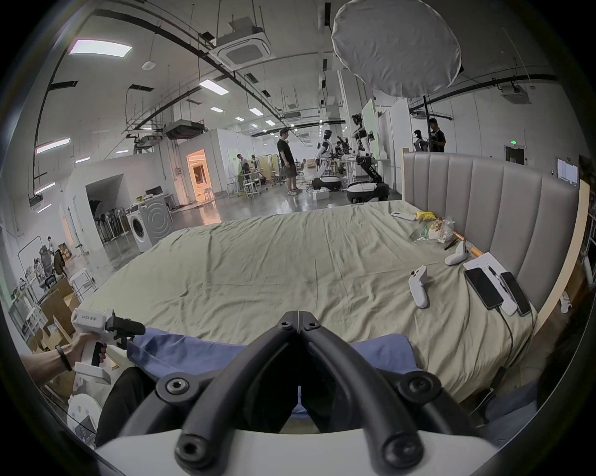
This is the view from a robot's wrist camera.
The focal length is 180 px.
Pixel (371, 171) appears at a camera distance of 8.5 ft.
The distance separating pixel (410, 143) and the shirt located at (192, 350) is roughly 10.3 ft.
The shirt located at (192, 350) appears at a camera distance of 1.0 ft.
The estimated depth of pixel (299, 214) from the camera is 3.8 ft.
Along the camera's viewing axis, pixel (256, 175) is 20.5 ft out.
